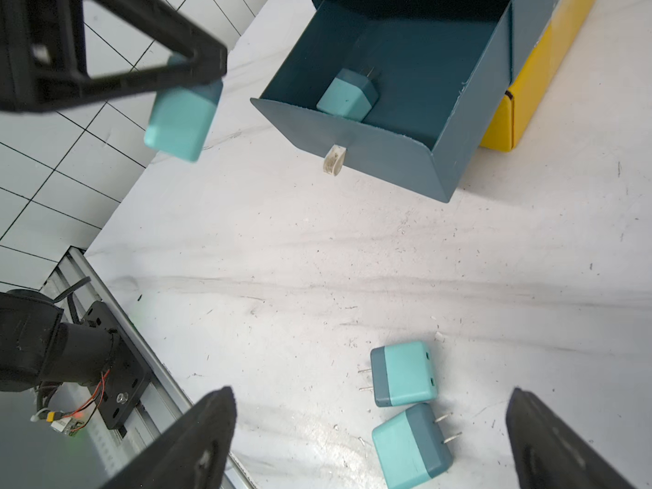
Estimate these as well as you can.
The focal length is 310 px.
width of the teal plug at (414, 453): 1.9 in.
